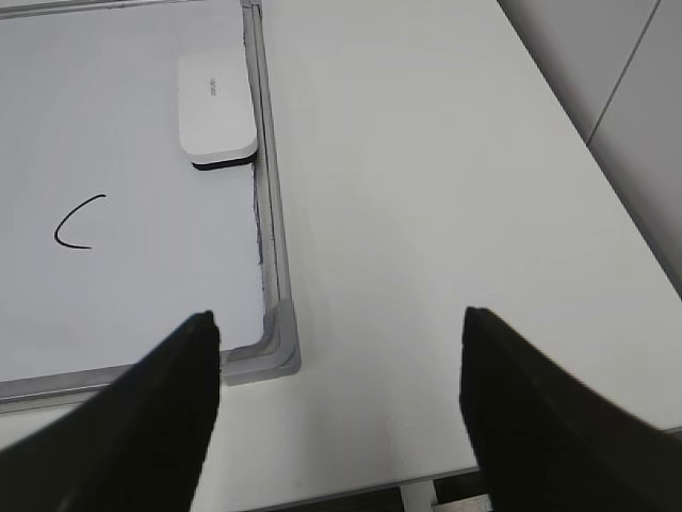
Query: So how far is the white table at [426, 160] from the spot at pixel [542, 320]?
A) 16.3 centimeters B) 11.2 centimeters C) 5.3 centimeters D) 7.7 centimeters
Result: A) 16.3 centimeters
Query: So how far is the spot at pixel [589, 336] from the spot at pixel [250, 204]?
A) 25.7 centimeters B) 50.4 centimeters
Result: A) 25.7 centimeters
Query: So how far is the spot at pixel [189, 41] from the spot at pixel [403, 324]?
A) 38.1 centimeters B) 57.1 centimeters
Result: A) 38.1 centimeters
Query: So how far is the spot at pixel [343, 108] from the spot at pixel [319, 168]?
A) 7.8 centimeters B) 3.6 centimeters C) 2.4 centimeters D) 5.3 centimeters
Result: A) 7.8 centimeters
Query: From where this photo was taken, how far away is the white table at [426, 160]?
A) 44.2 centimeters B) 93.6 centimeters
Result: A) 44.2 centimeters
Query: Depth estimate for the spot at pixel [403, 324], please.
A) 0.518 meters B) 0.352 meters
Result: B) 0.352 meters
